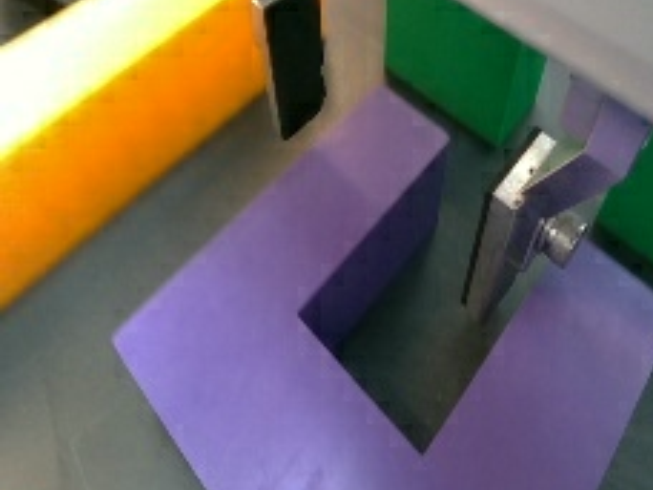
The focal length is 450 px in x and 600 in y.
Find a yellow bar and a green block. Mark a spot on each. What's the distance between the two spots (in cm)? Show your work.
Yellow bar: pixel (101, 98), depth ≈ 14.3 cm
Green block: pixel (468, 67), depth ≈ 16.8 cm
Offset across the image ≈ 12.6 cm
Depth offset = 16.8 - 14.3 = 2.5 cm
Total distance = √(offset across the image² + depth offset²) = √(12.6² + 2.5²) = 12.8 cm
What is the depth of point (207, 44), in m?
0.164
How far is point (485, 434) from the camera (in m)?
0.097
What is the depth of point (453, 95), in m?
0.179
